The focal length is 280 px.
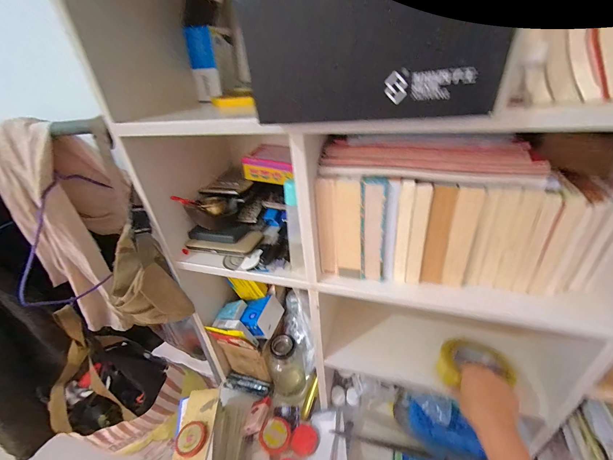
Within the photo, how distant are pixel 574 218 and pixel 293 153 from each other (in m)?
0.358

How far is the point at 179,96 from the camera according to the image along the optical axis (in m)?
0.688

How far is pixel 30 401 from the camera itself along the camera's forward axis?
2.523ft

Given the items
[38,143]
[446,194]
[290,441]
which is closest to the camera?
[446,194]

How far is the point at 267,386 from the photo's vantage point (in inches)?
29.48

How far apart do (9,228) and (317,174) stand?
0.795 meters

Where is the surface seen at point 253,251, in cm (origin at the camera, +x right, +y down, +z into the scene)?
(-10.6, 4.3, 54.9)

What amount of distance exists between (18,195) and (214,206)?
1.480 feet

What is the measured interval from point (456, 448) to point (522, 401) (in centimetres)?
17.9

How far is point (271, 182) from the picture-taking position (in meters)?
0.608

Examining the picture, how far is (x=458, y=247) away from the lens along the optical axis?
404 mm

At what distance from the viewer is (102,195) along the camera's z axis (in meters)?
0.698

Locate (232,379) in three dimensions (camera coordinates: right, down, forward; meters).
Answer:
(-0.209, 0.419, 0.774)

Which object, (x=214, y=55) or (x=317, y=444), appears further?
(x=317, y=444)

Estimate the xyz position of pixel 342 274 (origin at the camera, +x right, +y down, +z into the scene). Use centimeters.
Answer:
(6.3, 7.7, 47.8)

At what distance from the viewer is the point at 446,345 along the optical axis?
0.525 metres

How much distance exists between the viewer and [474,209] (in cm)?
36.7

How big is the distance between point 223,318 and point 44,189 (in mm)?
463

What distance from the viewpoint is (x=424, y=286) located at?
0.449 metres

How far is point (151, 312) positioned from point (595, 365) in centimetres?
72.9

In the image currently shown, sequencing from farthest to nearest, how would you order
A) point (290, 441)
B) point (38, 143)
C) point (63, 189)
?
point (290, 441), point (63, 189), point (38, 143)

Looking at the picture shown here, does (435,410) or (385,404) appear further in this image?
(385,404)
